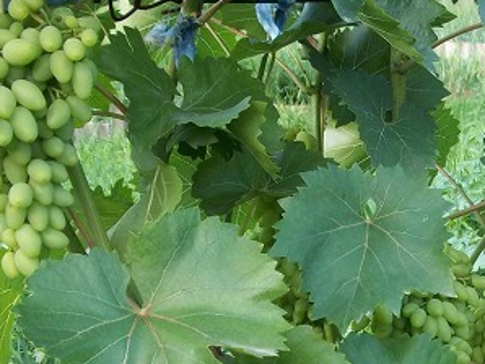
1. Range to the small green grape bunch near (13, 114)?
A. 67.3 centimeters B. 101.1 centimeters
B
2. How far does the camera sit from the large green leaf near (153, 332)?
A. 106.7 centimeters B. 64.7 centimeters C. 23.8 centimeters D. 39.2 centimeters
A
